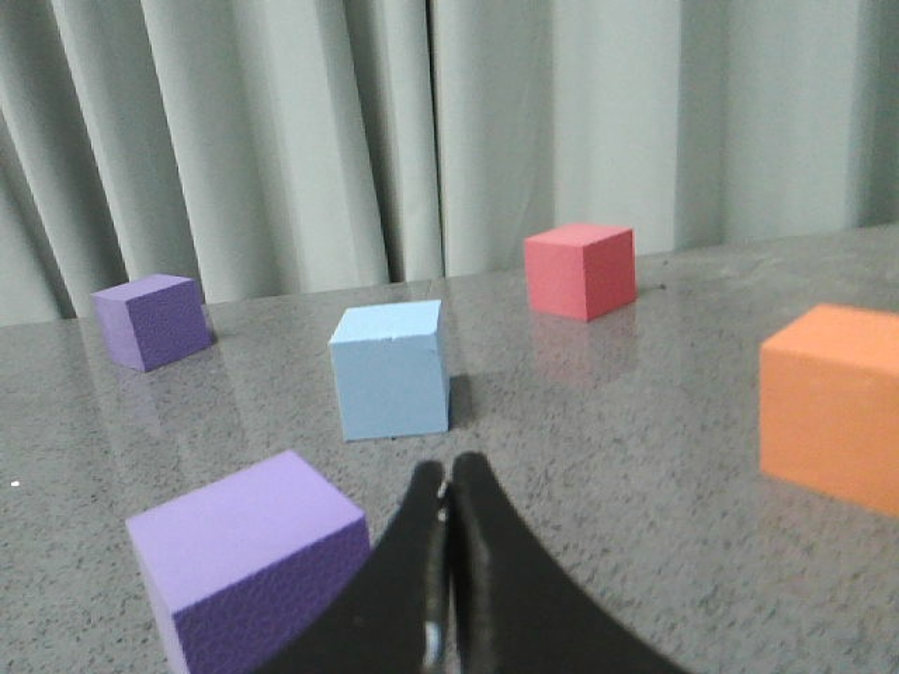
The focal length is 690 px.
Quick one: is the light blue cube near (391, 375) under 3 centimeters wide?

no

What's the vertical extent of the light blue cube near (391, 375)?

6.1 centimeters

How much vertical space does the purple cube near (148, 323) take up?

6.1 centimeters

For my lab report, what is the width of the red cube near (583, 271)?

8.4 centimeters

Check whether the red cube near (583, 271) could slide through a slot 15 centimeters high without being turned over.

yes

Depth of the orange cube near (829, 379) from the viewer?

28.0 centimeters

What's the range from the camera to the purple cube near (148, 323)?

54.5 centimeters

